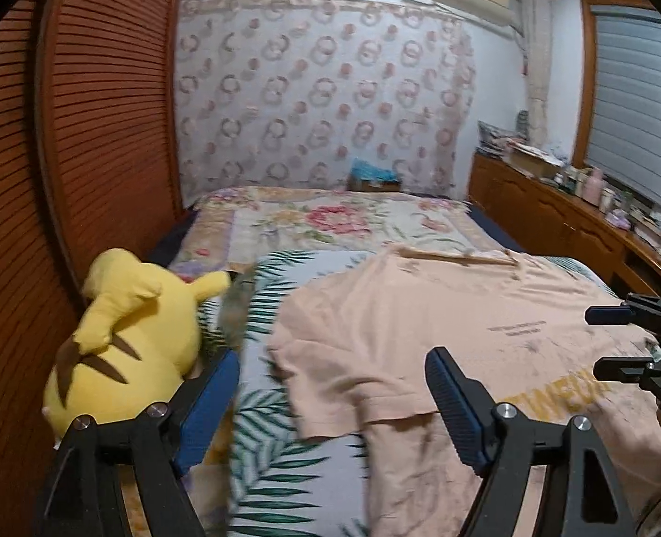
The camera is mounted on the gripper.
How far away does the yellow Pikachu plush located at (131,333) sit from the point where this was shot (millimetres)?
about 363 millimetres

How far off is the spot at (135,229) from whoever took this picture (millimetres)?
about 724 millimetres

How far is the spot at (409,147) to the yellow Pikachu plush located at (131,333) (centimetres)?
about 205.0 centimetres

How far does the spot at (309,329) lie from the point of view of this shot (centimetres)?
about 27.1 centimetres

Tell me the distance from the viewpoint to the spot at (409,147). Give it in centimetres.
about 194.2 centimetres

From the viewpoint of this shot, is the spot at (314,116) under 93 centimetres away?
no

